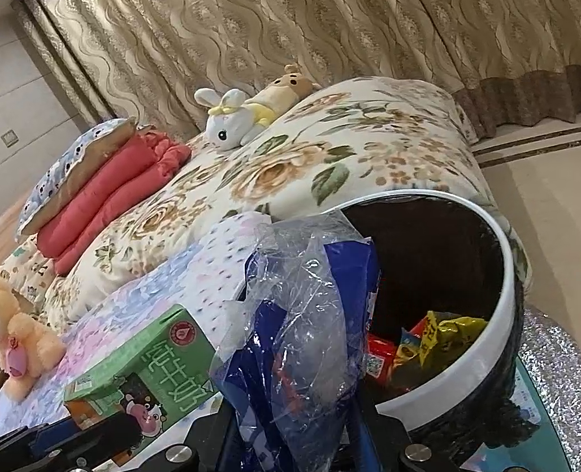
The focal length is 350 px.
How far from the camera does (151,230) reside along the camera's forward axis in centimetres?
71.9

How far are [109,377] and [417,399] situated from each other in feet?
0.476

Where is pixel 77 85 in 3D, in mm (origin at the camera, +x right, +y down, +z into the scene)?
(-1232, -955, 1646)

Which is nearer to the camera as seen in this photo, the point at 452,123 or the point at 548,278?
the point at 548,278

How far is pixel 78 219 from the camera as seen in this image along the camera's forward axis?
993 mm

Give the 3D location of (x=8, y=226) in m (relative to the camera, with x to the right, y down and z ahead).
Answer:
(-1.296, -0.116, 1.226)

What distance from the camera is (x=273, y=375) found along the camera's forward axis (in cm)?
8.9

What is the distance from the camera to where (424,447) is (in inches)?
2.78

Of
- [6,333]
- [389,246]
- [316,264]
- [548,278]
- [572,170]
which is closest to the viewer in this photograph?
[316,264]

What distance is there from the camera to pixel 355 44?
1325mm

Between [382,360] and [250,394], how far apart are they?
17.1 centimetres

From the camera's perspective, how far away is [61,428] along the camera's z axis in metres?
0.141

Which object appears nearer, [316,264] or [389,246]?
[316,264]

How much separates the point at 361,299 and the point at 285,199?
41.7 centimetres

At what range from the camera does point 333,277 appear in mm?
106

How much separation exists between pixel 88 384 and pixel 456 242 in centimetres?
25.8

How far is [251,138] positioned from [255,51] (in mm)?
795

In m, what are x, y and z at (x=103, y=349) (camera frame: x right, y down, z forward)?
(-0.274, 0.153, 0.433)

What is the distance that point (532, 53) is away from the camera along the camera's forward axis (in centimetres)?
107.3

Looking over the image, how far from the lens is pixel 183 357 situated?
16.3cm

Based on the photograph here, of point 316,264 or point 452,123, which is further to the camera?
point 452,123

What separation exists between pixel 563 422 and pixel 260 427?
0.421m

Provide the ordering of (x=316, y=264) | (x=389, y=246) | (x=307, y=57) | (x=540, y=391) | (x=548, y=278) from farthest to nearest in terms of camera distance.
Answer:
(x=307, y=57)
(x=548, y=278)
(x=540, y=391)
(x=389, y=246)
(x=316, y=264)
